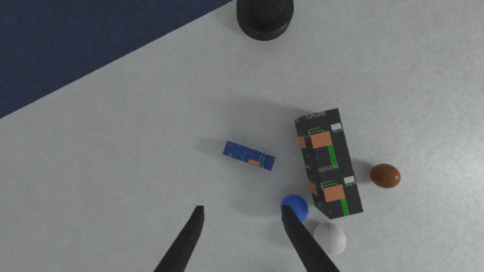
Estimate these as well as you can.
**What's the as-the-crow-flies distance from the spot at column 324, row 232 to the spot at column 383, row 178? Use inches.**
4.5

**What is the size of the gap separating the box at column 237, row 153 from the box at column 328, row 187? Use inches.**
1.8

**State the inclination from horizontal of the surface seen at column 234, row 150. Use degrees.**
0

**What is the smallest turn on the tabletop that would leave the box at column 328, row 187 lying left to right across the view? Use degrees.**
77

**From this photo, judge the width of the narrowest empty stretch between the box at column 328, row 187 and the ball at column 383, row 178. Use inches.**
1.8

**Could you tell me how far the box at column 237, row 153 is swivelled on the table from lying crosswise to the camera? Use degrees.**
19

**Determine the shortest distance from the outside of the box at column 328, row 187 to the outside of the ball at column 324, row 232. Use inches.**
0.8

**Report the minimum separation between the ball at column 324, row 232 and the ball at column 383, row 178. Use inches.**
3.3

